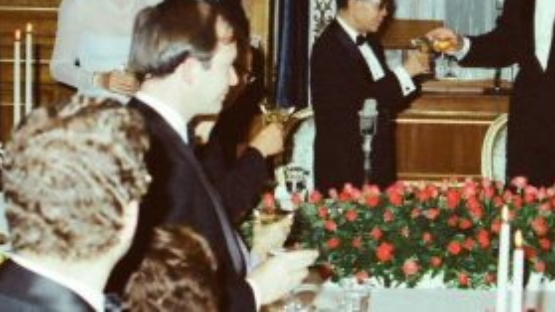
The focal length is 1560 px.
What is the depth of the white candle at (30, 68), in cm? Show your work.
Opposite edges: (30, 23), (29, 112)
Physical size ≈ 27.2 cm
Size in pixels = √((30 − 29)² + (112 − 23)²) = 89 px
Distance = focal length × physical size ÷ size in pixels = 1560 × 27.2 ÷ 89 = 476.8 cm
